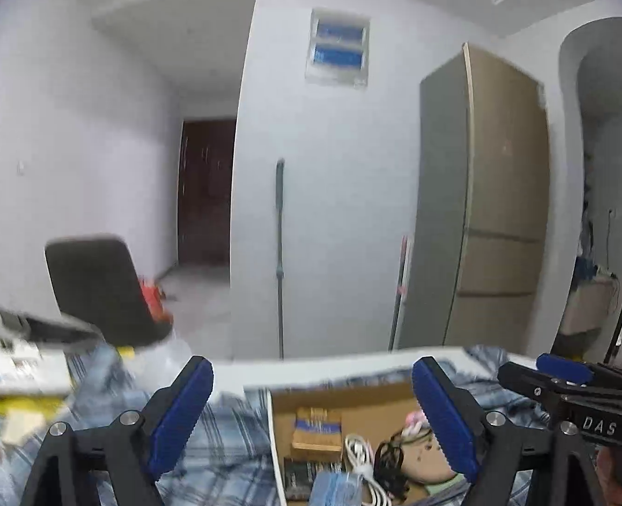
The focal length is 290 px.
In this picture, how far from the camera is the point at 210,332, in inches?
83.6 in.
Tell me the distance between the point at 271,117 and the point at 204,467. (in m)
1.410 m.
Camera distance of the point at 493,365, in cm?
44.6 cm.
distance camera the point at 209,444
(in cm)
24.0 cm.
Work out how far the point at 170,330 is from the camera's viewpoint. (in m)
1.119 m.
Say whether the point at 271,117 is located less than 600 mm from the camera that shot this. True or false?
False.
